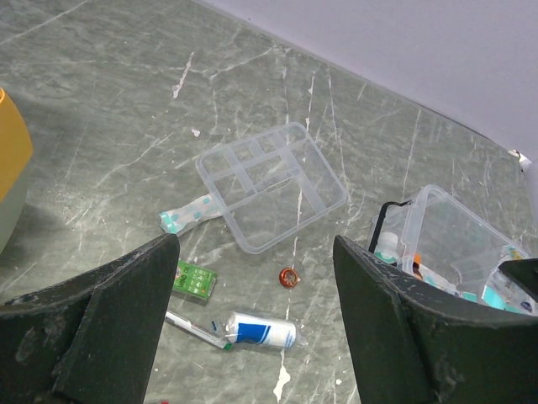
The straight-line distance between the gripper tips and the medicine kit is 0.44m.
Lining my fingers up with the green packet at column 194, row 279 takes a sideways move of 0.09m to the left.
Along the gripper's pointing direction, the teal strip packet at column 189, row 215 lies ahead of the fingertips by 0.17m.
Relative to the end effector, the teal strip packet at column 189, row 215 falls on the left.
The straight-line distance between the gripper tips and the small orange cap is 0.31m.
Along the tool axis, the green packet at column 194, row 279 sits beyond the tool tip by 0.10m.
